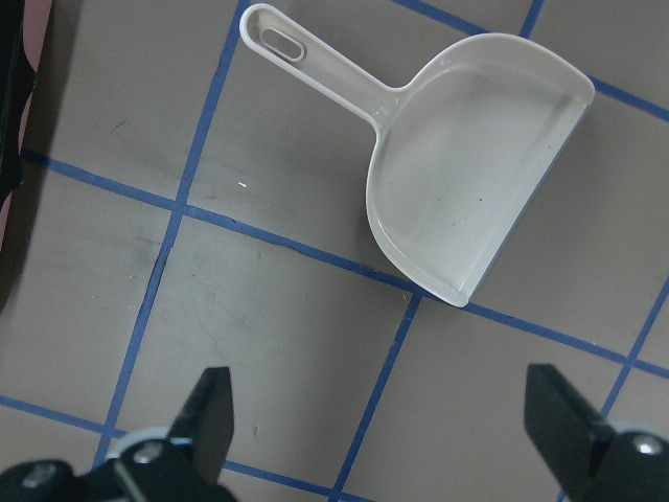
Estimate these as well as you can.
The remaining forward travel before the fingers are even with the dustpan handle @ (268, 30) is 0.242 m.
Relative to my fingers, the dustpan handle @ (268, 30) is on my left.
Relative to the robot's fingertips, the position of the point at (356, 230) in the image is higher.
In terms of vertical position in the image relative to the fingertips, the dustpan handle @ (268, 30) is further up.
